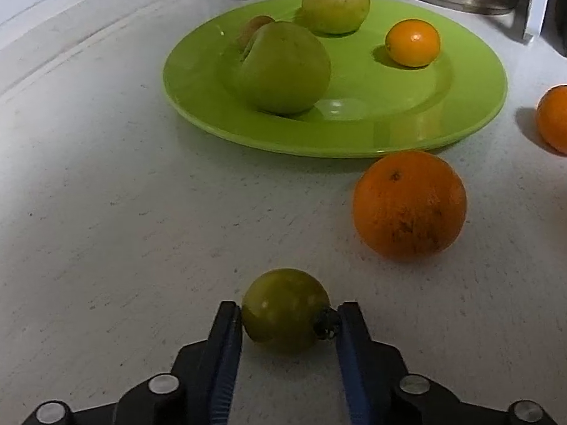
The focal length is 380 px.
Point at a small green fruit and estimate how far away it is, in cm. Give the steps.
Pixel: (284, 309)
Opposite edges: (278, 352), (291, 268)
Size in pixels = √((291 − 278)² + (352 − 268)²) = 85 px
Physical size ≈ 2.6 cm
Depth = focal length × physical size / size in pixels = 380 × 2.6 / 85 = 11.6 cm
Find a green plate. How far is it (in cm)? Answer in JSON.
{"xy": [417, 128], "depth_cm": 17.5}
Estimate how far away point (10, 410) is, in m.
0.108
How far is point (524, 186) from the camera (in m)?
0.167
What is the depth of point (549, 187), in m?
0.166
